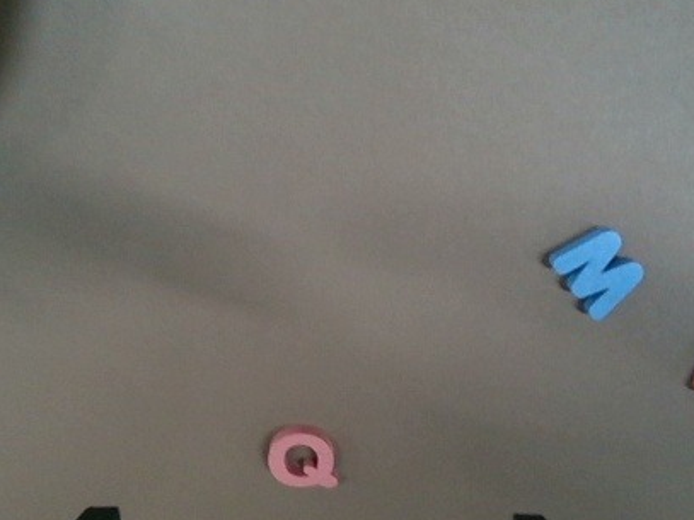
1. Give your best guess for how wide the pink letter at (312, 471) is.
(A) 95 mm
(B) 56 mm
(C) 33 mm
C
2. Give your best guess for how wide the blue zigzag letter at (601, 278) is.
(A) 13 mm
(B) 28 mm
B
